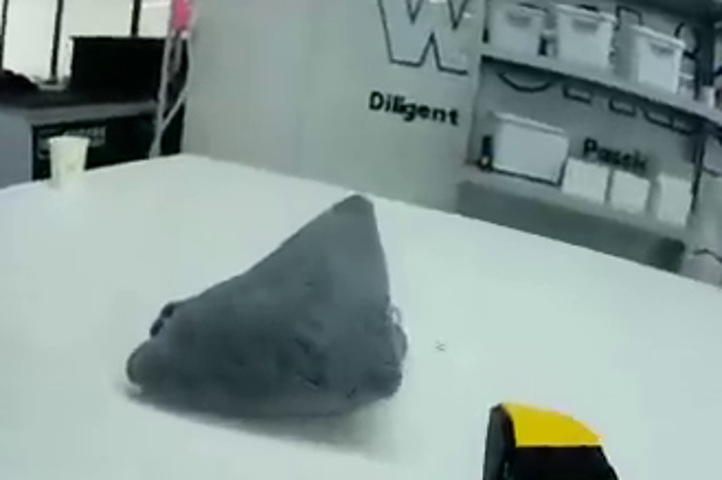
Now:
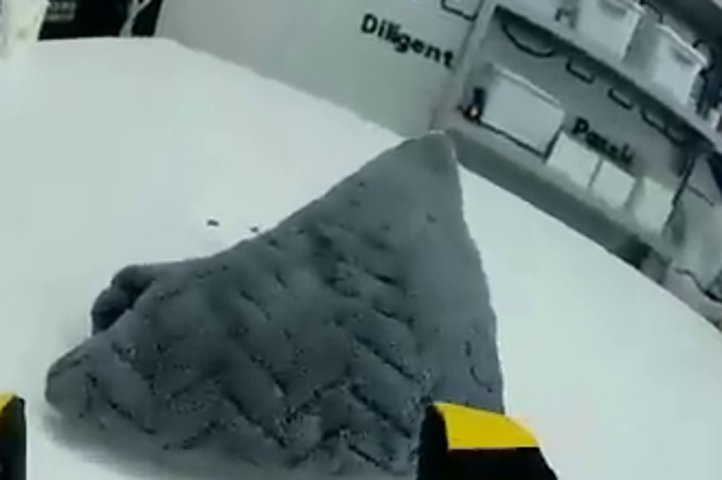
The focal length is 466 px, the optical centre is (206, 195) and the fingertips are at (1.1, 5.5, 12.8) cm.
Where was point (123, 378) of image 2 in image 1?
[168, 358]
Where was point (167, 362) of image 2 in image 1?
[192, 346]
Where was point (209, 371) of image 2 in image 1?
[217, 347]
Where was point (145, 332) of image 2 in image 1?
[177, 329]
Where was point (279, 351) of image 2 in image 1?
[249, 334]
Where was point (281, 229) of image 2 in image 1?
[254, 266]
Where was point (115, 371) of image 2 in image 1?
[162, 355]
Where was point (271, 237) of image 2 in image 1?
[247, 272]
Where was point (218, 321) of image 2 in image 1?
[219, 318]
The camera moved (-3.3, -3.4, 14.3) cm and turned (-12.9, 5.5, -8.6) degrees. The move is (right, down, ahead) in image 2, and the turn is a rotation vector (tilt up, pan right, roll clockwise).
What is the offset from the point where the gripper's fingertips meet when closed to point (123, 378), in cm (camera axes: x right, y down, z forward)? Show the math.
In image 1: (168, 358)
Lens distortion: small
Corrected for the turn = (168, 358) rotated by (12.9, -5.5, 8.6) degrees = (110, 238)
Disparity in y = 238 - 378 = -140 px
Pixels from centre = 238 - 195 = 43 px
Depth = (focal length * move down - pixels from centre * move ahead) / disparity = (466 * (-3.4) - 43 * 14.3) / (-140) = (-1584.4 - 614.9) / (-140) = -2199.3 / (-140) = 15.7 cm
Right of the camera: about -3.0 cm
Down from the camera: about 6.6 cm
Offset = (right, down, depth) - fingertips = (-3.0, 6.6, 15.7) - (1.1, 5.5, 12.8) = (-4.1, 1.1, 2.9) cm
Between the fingers? no
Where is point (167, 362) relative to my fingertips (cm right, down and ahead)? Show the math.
In image 1: (192, 346)
Lens distortion: small
Corrected for the turn = (192, 346) rotated by (12.9, -5.5, 8.6) degrees = (135, 230)
Disparity in y = 230 - 362 = -132 px
Pixels from centre = 230 - 195 = 35 px
Depth = (focal length * move down - pixels from centre * move ahead) / disparity = (466 * (-3.4) - 35 * 14.3) / (-132) = (-1584.4 - 500.5) / (-132) = -2084.9 / (-132) = 15.8 cm
Right of the camera: about -1.4 cm
Down from the camera: about 6.0 cm
Offset = (right, down, depth) - fingertips = (-1.4, 6.0, 15.8) - (1.1, 5.5, 12.8) = (-2.5, 0.5, 3.0) cm
Between the fingers? no
